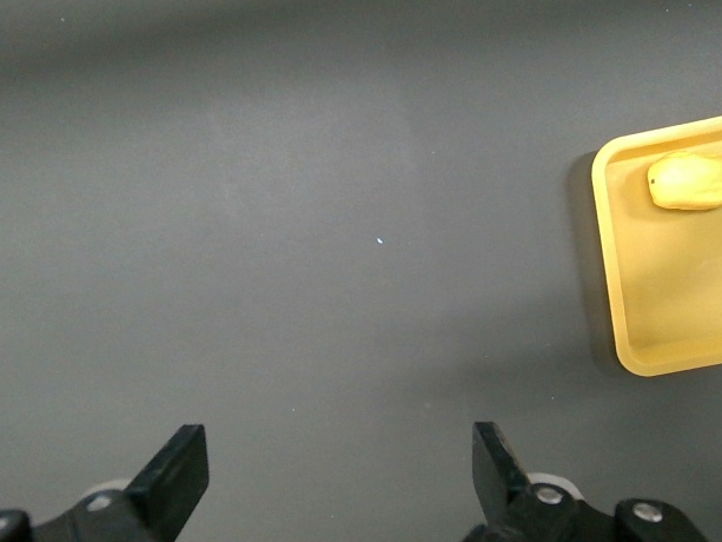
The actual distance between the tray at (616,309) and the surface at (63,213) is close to 63.8 cm.
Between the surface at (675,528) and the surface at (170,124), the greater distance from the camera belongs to the surface at (170,124).
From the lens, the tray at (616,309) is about 48.9 cm away.
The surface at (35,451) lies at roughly 56.8 cm from the camera.
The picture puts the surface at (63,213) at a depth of 53.7 cm.
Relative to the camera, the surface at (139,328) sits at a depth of 54.6 cm.
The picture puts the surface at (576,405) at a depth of 53.2 cm.
